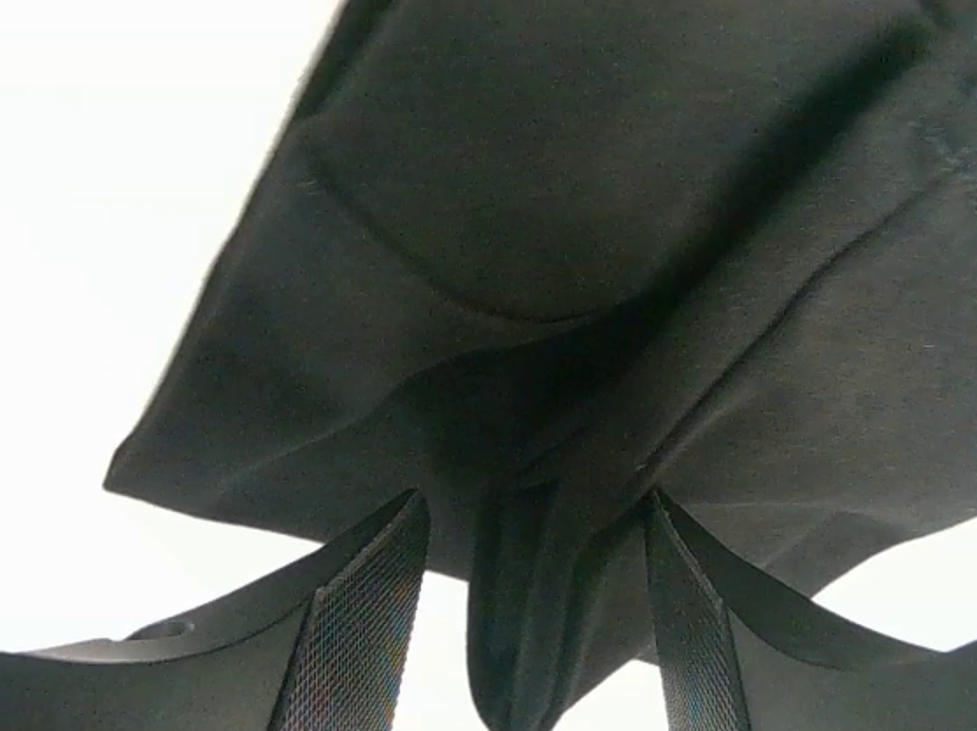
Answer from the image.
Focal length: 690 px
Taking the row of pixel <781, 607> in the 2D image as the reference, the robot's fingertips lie above it.
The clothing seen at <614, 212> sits 0.07m from the gripper's fingertips.
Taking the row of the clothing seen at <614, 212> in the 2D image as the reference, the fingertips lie below it.
